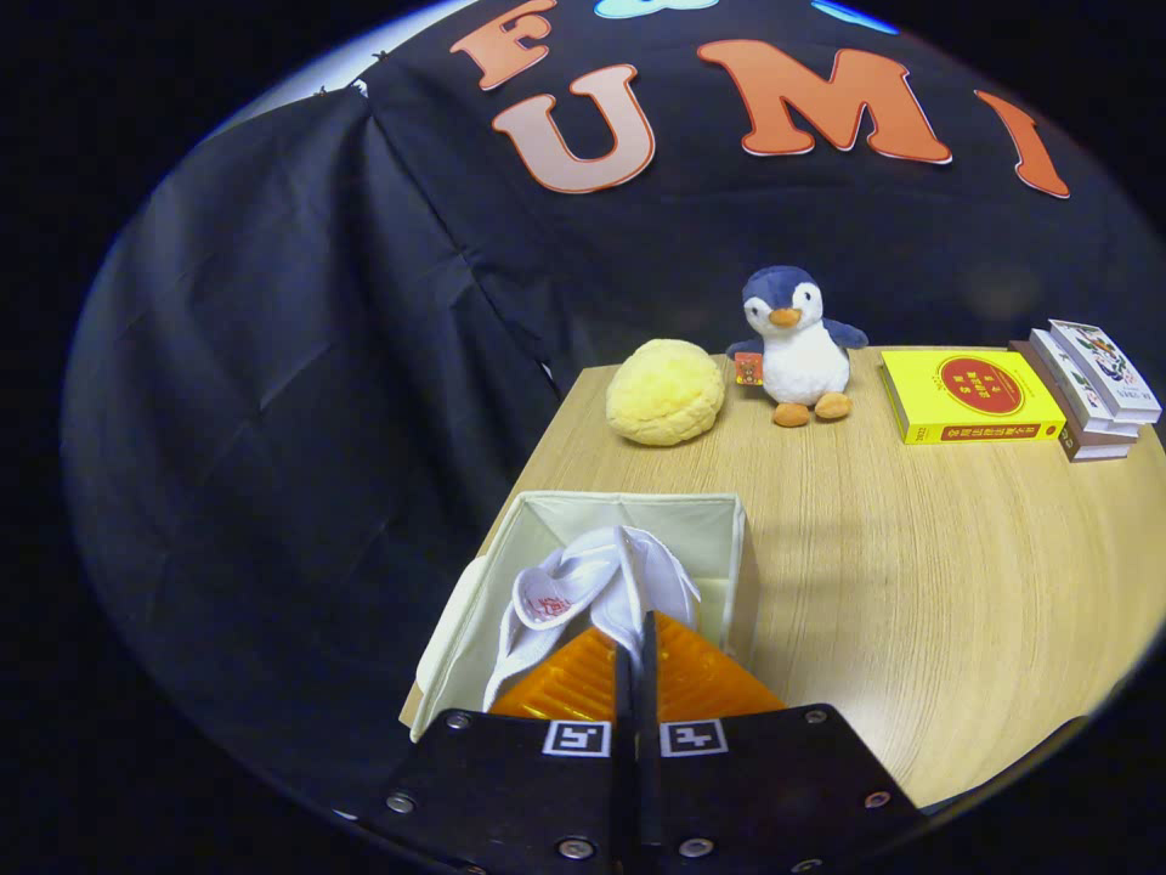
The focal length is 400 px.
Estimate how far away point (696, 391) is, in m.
0.49
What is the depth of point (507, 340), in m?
0.92
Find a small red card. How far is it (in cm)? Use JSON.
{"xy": [748, 367], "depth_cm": 52.6}
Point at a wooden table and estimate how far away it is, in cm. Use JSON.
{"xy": [938, 585], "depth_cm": 29.1}
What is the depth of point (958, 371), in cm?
43.2
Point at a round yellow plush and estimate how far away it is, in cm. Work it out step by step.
Pixel: (666, 390)
Edges: (606, 393), (725, 393)
Size in the image = 725 - 606 = 119 px
Actual size ≈ 15.8 cm
Distance from the camera = focal length · actual size / size in the image = 400 · 15.8 / 119 = 53.1 cm
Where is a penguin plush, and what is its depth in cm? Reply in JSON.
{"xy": [802, 348], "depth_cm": 45.9}
